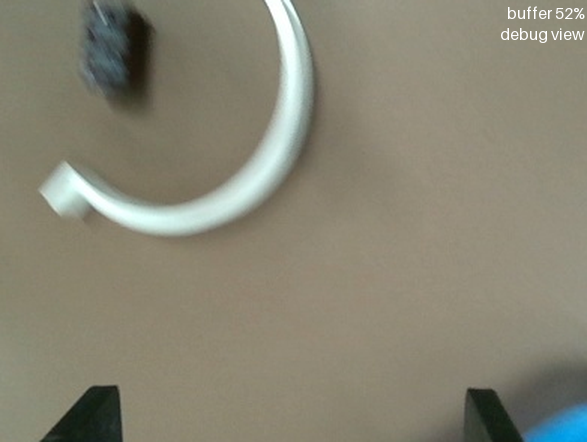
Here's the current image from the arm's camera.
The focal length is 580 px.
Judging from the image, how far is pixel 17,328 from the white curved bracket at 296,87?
Around 24.8 centimeters.
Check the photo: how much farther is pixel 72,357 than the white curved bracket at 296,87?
Around 8.8 centimeters.
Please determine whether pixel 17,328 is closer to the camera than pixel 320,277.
No.
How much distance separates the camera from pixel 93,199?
Around 33.6 centimeters.
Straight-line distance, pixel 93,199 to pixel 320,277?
Around 13.6 centimeters.
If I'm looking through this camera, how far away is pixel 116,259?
Around 36.4 centimeters.
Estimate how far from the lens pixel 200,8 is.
Around 32.8 centimeters.
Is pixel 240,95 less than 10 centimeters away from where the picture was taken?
No.
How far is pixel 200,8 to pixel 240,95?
Around 5.5 centimeters.
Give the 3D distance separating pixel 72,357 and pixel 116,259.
Around 7.3 centimeters.
